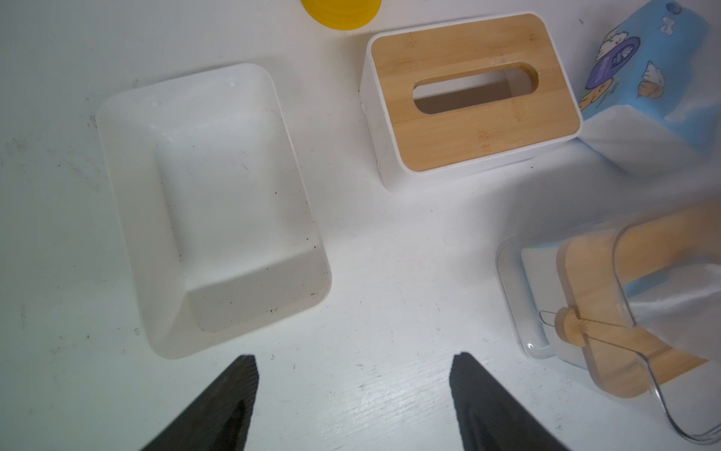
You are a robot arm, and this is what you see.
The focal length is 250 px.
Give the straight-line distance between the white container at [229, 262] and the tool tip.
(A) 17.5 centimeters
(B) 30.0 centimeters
(A)
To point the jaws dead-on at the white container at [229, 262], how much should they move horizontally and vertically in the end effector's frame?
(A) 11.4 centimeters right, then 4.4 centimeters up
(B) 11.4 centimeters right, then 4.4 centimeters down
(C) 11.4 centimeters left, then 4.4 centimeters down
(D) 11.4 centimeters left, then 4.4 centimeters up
(C)
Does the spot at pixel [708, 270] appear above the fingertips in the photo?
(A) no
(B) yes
(B)
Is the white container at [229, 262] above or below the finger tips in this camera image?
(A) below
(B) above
(B)
